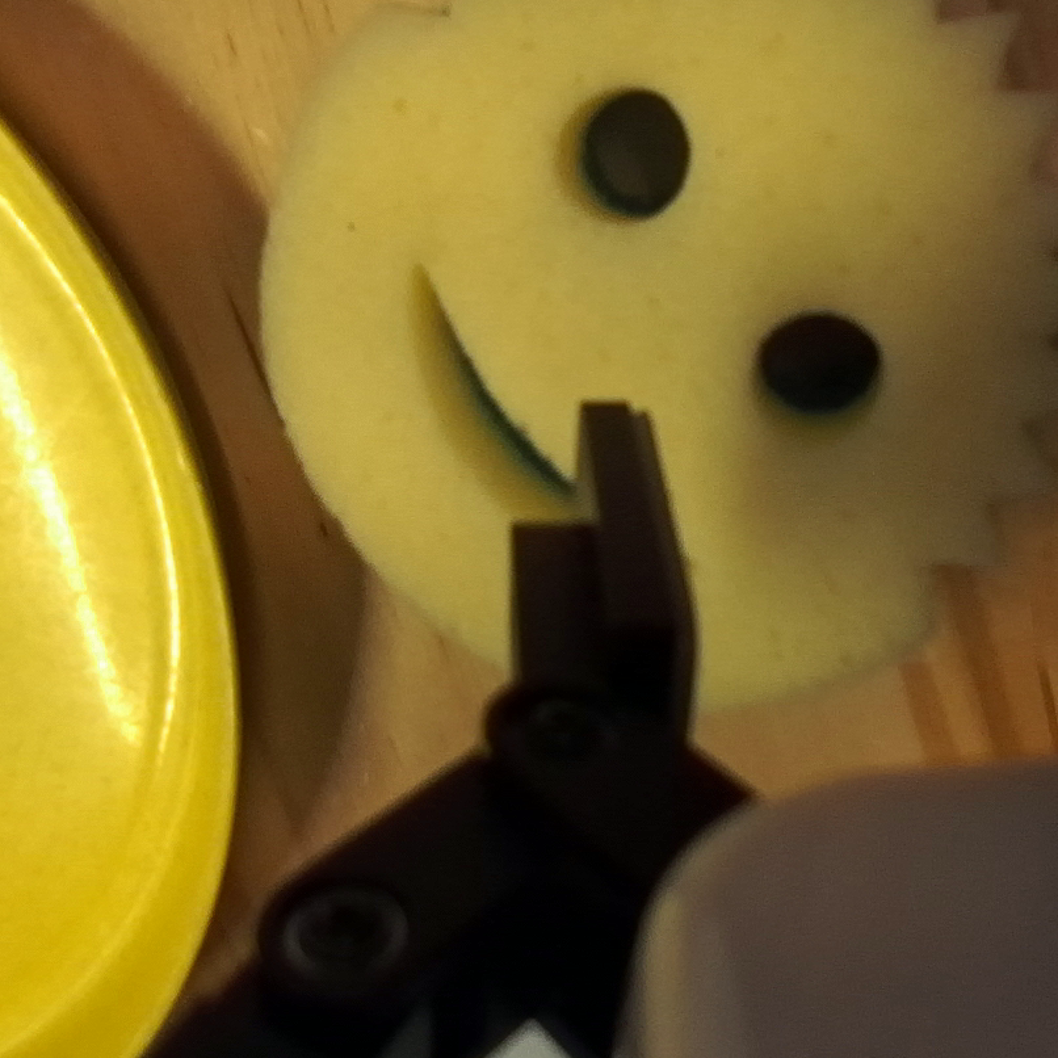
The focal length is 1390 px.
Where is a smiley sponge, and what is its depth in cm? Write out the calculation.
Pixel: (664, 192)
Edge pixels: (405, 11), (981, 560)
Apparent size = sqrt((981 - 405)**2 + (560 - 11)**2) = 796 px
True size ~ 9.9 cm
Distance from the camera = focal length * true size / apparent size = 1390 * 9.9 / 796 = 17.3 cm
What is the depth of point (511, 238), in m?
0.176
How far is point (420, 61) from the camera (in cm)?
17.3
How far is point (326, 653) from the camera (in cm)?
22.9
